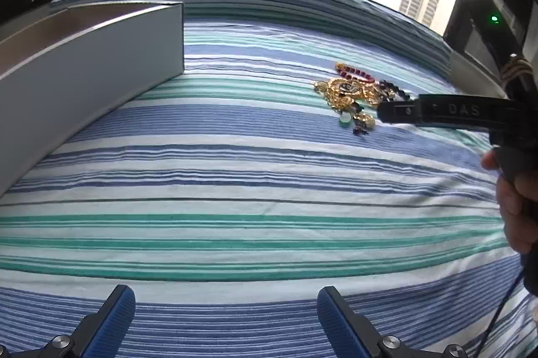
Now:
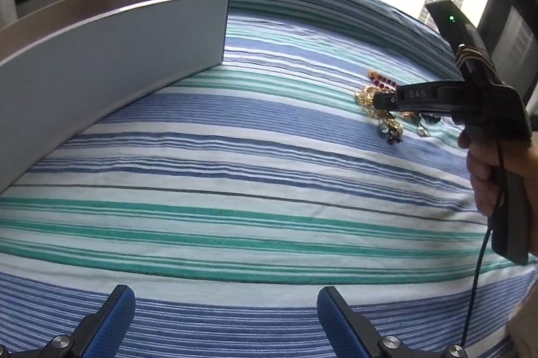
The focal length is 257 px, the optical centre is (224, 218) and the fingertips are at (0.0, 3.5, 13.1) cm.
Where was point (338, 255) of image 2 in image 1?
[290, 250]
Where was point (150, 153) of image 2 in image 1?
[111, 167]
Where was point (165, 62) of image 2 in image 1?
[129, 77]
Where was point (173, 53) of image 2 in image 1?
[136, 68]
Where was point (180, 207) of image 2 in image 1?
[136, 214]
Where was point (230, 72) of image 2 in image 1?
[191, 80]
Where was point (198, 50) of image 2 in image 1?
[158, 62]
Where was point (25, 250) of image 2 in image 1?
[6, 263]
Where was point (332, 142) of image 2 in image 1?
[290, 139]
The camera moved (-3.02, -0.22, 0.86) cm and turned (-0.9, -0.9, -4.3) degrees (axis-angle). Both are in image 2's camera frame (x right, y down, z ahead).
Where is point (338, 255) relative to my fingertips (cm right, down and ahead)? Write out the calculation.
In image 1: (290, 250)
Lens distortion: too large to triangulate
Estimated depth ≈ 15.5 cm
Right of the camera ≈ 7.4 cm
Down from the camera ≈ 2.4 cm
From the fingertips = (right, down, depth) - fingertips = (7.4, 2.4, 15.5) - (0.0, 3.5, 13.1) = (7.4, -1.1, 2.4) cm
Between the fingers? no
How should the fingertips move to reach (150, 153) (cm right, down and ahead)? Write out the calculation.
In image 1: (111, 167)
Lens distortion: too large to triangulate
Estimated depth ≈ 18.5 cm
Right of the camera ≈ -5.6 cm
Down from the camera ≈ -5.0 cm
From the fingertips = (right, down, depth) - fingertips = (-5.6, -5.0, 18.5) - (0.0, 3.5, 13.1) = (-5.6, -8.5, 5.4) cm
Between the fingers? no
